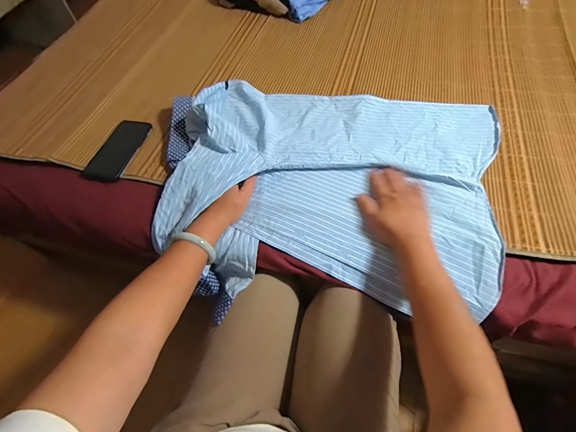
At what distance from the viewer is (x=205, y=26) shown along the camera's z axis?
2.856 feet

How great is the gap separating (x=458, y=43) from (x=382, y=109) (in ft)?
1.170

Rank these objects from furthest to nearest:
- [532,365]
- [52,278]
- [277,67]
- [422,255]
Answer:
[52,278] → [277,67] → [532,365] → [422,255]

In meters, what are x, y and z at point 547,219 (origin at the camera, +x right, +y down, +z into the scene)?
(0.425, 0.005, 0.496)

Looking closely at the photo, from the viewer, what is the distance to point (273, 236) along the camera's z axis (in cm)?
52.0

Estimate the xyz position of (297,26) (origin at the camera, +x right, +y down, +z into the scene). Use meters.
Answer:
(0.027, -0.531, 0.851)

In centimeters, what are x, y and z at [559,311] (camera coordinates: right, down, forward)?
(38.3, 13.5, 42.9)

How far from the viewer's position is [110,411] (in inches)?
11.96

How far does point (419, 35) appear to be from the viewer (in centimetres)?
82.2

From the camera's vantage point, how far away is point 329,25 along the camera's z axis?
2.790 feet

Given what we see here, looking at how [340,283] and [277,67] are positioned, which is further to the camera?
[277,67]

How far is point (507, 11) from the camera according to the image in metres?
0.830

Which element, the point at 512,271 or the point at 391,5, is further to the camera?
the point at 391,5

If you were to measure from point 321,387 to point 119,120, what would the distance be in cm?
67.9

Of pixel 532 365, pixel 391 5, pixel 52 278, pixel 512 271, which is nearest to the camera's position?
pixel 512 271

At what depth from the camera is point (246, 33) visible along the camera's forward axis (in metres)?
0.852

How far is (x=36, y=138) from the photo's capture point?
2.277 ft

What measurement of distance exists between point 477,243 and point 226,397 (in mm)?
450

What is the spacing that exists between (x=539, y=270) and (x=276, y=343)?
0.419 metres

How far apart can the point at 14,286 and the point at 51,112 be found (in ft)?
2.143

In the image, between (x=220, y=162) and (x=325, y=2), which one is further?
(x=325, y=2)

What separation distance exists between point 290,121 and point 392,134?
0.214m

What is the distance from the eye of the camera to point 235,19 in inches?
35.01
